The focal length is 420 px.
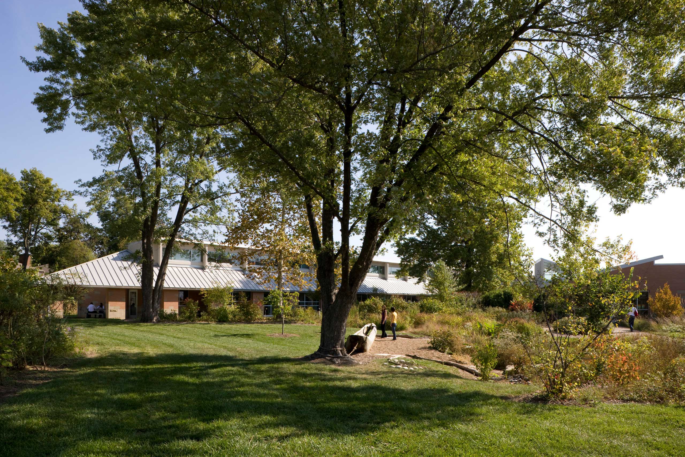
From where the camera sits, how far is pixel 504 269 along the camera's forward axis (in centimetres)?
935

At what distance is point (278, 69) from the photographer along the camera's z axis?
8.84m

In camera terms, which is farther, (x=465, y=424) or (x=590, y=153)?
(x=590, y=153)

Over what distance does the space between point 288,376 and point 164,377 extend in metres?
2.52

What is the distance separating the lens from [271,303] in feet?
66.3

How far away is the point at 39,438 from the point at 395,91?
820cm

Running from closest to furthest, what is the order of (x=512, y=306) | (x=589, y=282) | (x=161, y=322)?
(x=589, y=282) → (x=161, y=322) → (x=512, y=306)

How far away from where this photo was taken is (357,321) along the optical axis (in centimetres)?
2480

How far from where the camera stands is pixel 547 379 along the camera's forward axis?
796 centimetres

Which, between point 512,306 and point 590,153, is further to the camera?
point 512,306

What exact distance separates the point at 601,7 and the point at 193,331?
18.8 meters

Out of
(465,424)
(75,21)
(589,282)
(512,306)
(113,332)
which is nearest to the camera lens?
(465,424)

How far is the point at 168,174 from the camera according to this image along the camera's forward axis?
71.7 ft

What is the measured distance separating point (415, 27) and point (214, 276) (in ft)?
96.6

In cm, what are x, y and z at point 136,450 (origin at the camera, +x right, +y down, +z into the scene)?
(-230, 247, 466)

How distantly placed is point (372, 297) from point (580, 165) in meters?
23.3

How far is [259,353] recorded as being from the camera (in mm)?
12828

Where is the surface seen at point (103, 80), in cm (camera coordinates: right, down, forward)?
(-887, -549, 1556)

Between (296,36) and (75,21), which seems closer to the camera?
(296,36)

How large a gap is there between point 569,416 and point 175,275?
30.8m

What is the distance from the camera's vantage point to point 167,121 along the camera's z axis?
10891 millimetres

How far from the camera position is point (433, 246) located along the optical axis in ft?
151

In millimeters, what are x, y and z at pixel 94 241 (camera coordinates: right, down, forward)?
(-31911, 1688, 53875)
